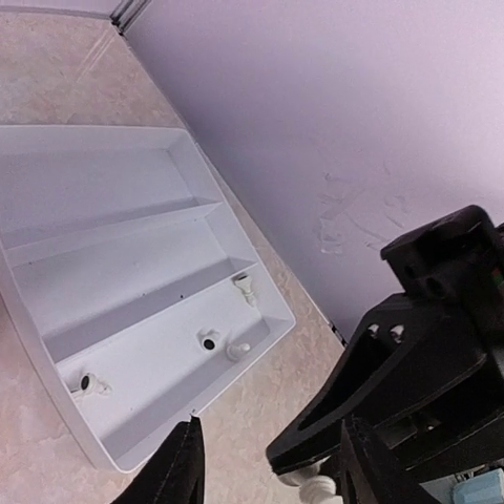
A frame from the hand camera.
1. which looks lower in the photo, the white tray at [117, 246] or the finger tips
In the photo, the finger tips appear lower than the white tray at [117, 246].
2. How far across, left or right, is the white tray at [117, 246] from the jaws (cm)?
13.3 centimeters left, approximately.
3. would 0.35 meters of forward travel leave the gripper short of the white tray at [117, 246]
No.
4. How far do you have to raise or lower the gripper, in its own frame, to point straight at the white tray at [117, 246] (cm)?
Go 4.5 centimeters down.
